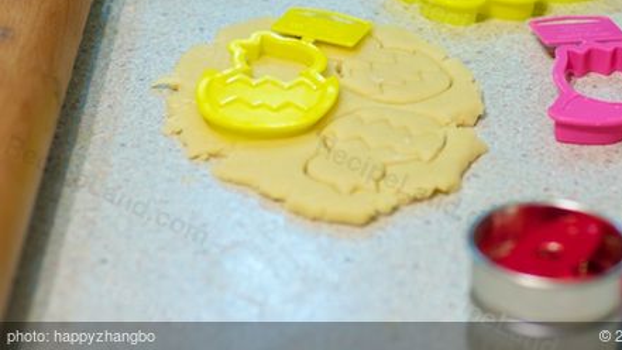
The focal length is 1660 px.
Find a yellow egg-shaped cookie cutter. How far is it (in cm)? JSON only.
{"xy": [271, 92], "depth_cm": 94.8}
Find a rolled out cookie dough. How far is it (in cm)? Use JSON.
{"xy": [357, 137], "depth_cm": 91.8}
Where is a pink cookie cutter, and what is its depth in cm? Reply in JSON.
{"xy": [607, 59], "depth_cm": 101.1}
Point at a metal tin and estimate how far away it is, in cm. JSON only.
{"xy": [549, 261], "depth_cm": 81.1}
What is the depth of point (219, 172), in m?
0.901
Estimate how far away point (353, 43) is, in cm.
100.7
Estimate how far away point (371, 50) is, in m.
1.014
